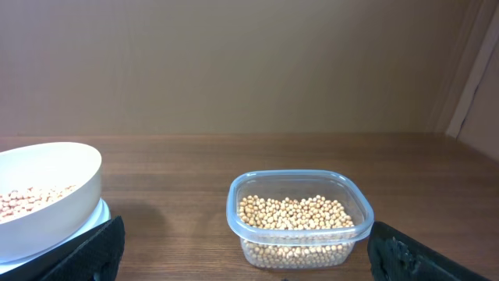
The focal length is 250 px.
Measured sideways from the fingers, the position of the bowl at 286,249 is 4.0 centimeters to the right.
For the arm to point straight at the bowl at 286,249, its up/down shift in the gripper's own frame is 14.1 centimeters down.
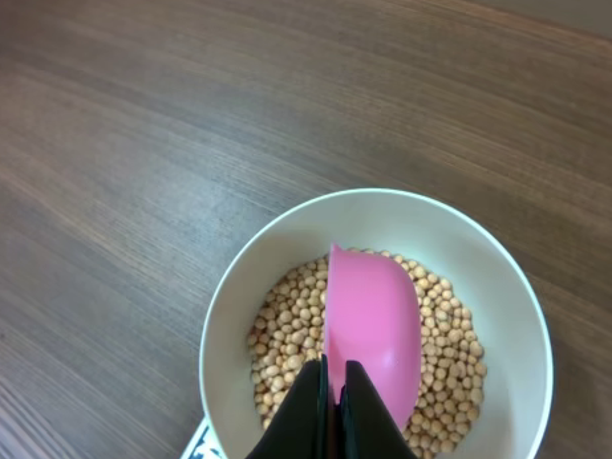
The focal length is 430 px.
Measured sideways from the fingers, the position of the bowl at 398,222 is 3.7 centimeters to the right.
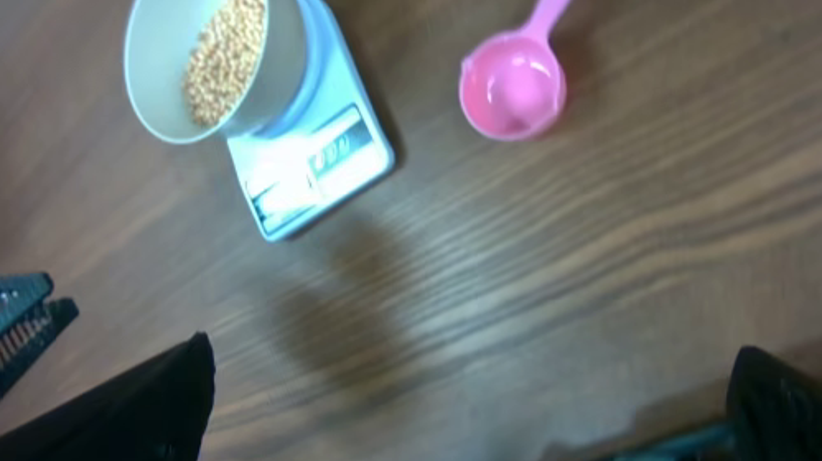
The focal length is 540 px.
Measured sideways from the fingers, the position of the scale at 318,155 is 13.3 centimeters to the left.
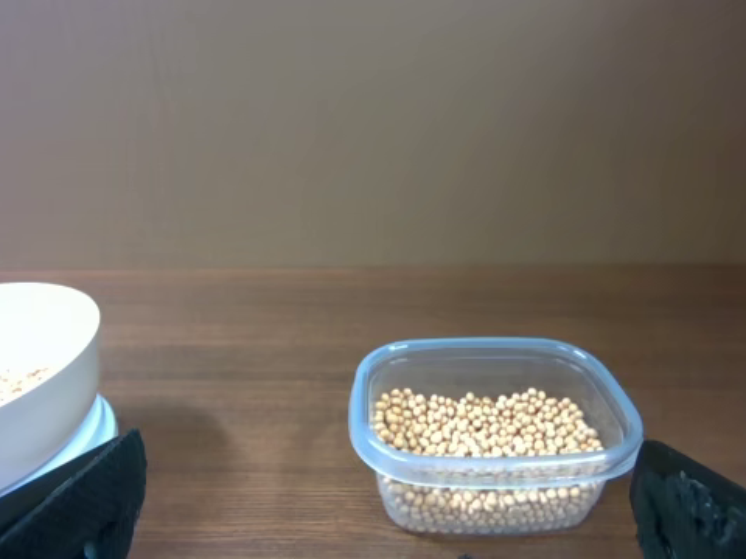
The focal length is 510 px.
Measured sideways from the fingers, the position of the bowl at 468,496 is 4.1 centimeters to the right.
